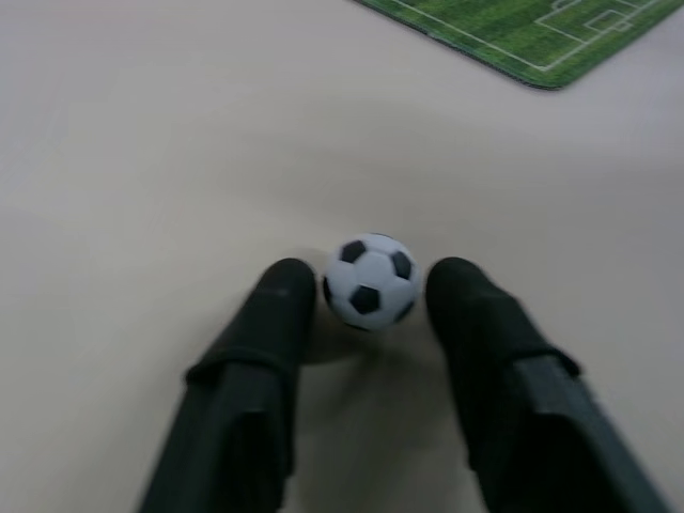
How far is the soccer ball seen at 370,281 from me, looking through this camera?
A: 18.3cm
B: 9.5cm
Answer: B
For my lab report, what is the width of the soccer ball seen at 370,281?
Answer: 2.2cm
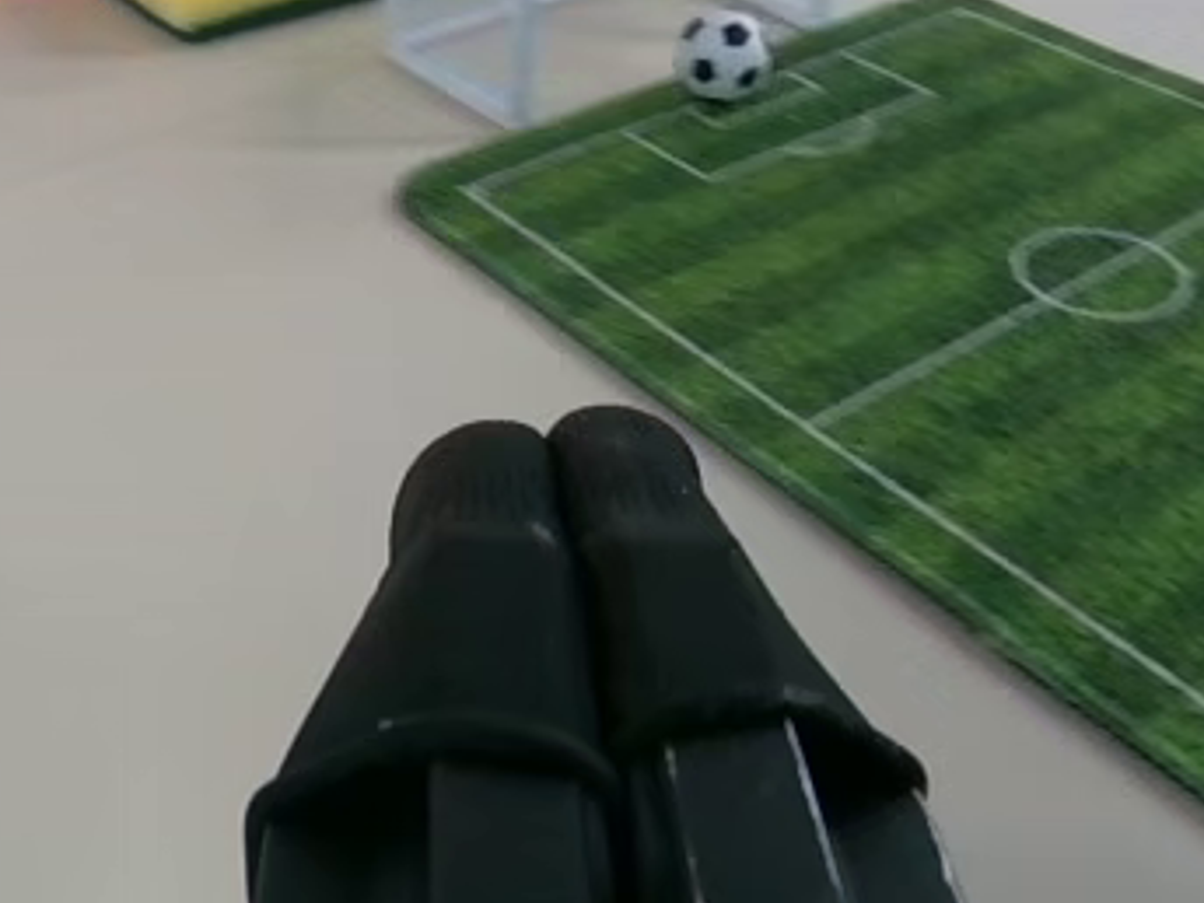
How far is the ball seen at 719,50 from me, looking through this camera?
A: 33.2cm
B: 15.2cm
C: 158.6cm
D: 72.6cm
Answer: A
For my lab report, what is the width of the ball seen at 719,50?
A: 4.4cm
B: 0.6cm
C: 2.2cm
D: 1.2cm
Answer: C
